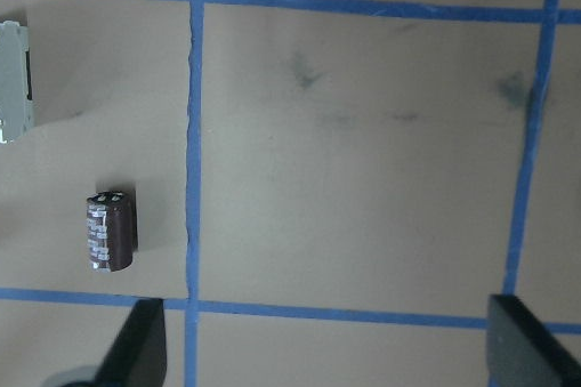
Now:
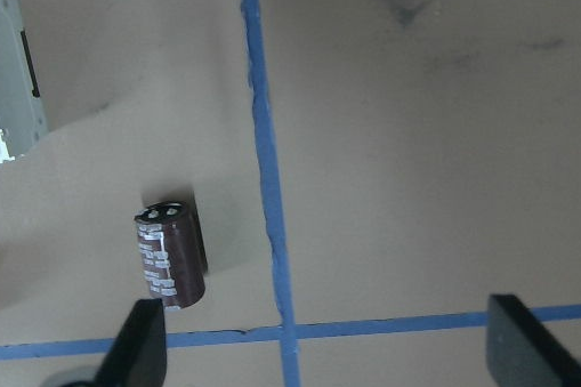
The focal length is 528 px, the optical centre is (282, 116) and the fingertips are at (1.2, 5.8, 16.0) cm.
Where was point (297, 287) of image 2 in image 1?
[203, 270]
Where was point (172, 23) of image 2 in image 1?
[137, 62]
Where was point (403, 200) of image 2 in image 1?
[290, 215]
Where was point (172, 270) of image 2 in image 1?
[109, 241]
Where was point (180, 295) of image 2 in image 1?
[112, 261]
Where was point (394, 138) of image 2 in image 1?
[288, 169]
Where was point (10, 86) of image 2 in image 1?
[13, 90]
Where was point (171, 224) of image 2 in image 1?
[113, 207]
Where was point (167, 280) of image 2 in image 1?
[103, 248]
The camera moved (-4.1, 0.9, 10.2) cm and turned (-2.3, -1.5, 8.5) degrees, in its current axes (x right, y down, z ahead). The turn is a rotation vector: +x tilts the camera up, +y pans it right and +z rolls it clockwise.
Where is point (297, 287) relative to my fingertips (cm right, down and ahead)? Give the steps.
Same point in image 1: (203, 270)
Lens distortion: small
Corrected for the turn = (203, 270) rotated by (2.3, 1.5, -8.5) degrees = (240, 256)
Disparity in x = 240 - 297 = -57 px
Pixels from centre = 240 - 282 = -42 px
Depth = (focal length * move right - pixels from centre * move ahead) / disparity = (528 * (-4.1) - (-42) * 10.2) / (-57) = (-2164.8 - (-428.4)) / (-57) = -1736.4 / (-57) = 30.5 cm
Right of the camera = (x - centre x) * depth / focal length = (297 - 282) * 30.5 / 528 = 0.9 cm
Down from the camera = (y - centre y) * depth / focal length = (287 - 116) * 30.5 / 528 = 9.9 cm
Offset = (right, down, depth) - fingertips = (0.9, 9.9, 30.5) - (1.2, 5.8, 16.0) = (-0.3, 4.1, 14.5) cm
Between the fingers? no
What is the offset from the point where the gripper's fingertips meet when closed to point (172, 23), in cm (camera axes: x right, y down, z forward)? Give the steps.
Same point in image 1: (137, 62)
Lens distortion: small
Corrected for the turn = (137, 62) rotated by (2.3, 1.5, -8.5) degrees = (143, 62)
Disparity in y = 62 - 23 = 39 px
Pixels from centre = 62 - 116 = -54 px
Depth = (focal length * move down - pixels from centre * move ahead) / disparity = (528 * 0.9 - (-54) * 10.2) / 39 = (475.2 - (-550.8)) / 39 = 1026 / 39 = 26.3 cm
Right of the camera = (x - centre x) * depth / focal length = (172 - 282) * 26.3 / 528 = -5.5 cm
Down from the camera = (y - centre y) * depth / focal length = (23 - 116) * 26.3 / 528 = -4.6 cm
Offset = (right, down, depth) - fingertips = (-5.5, -4.6, 26.3) - (1.2, 5.8, 16.0) = (-6.7, -10.4, 10.3) cm
Between the fingers? no
